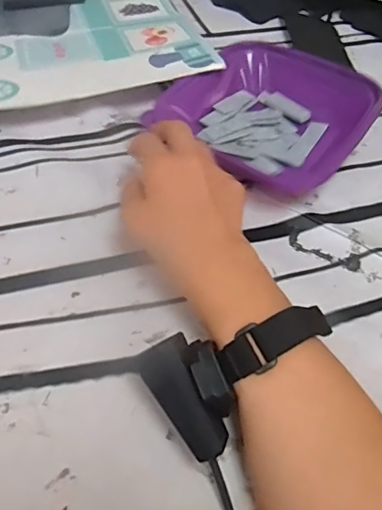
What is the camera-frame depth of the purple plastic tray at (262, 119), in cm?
48.8
